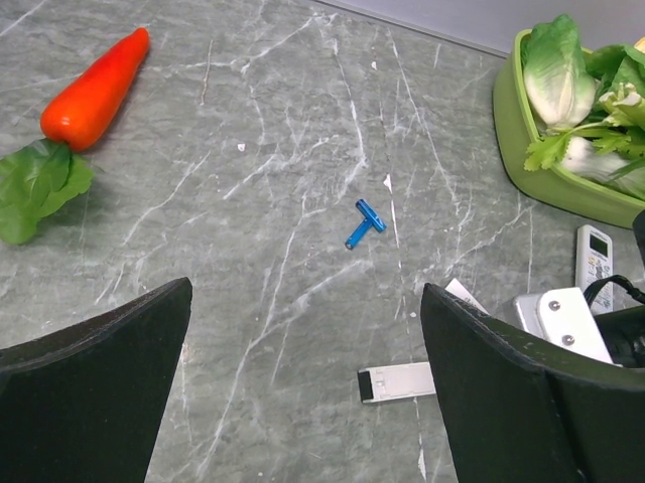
Can you tell how far the spot at (450, 465) is from the camera (inches)? Just the number.
14.4
I want to know how far the spot at (187, 203) is from the spot at (523, 407). Report lengths in inches. Just the number.
14.2
What distance separates the spot at (136, 326) from the camera (inches)? Just the number.
4.1
Tell me how far into the scene the spot at (276, 351) sits, measured from the camera. Report lengths in inches. Just the number.
14.0
